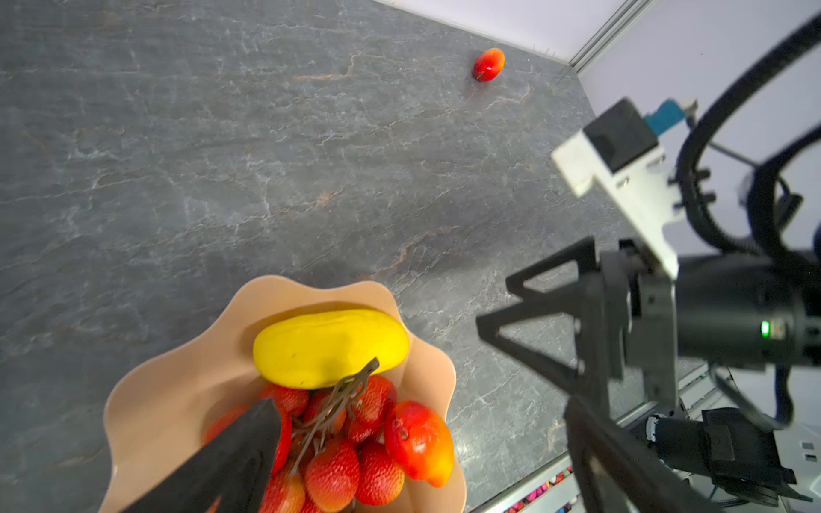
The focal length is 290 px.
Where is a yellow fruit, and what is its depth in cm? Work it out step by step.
Position in the image: (312, 349)
Edge pixels: (254, 360), (407, 336)
Size in the image = √((407 − 254)² + (360 − 336)²) = 155 px
True size ≈ 12.0 cm
Depth = focal length × true size ÷ size in the image = 290 × 12.0 ÷ 155 = 22.5 cm
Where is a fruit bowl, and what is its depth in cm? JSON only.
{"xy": [169, 398], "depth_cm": 20.1}
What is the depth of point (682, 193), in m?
0.160
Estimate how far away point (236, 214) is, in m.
0.298
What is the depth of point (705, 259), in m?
0.164
